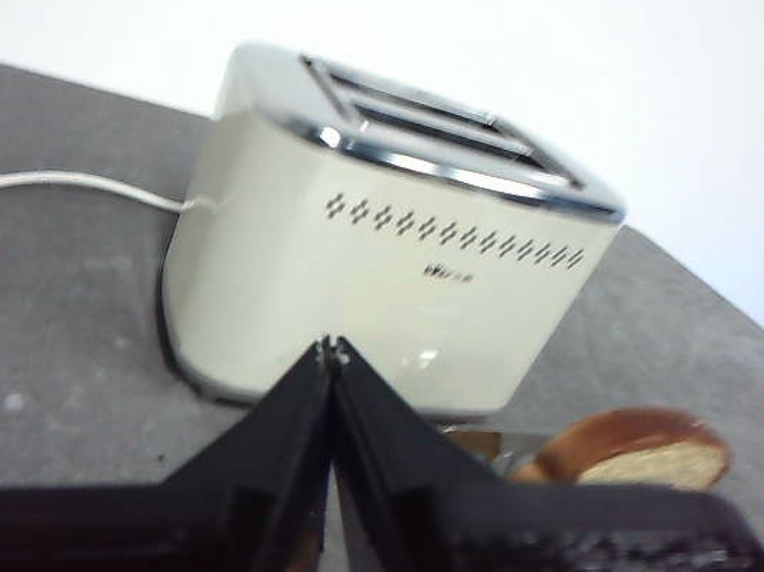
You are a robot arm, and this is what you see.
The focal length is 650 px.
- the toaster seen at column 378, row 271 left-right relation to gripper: Right
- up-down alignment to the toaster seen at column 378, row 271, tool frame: Down: 7.1 cm
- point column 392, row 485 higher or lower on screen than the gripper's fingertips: Lower
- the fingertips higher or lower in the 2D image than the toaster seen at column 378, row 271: Lower
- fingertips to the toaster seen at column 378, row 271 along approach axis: 20.0 cm
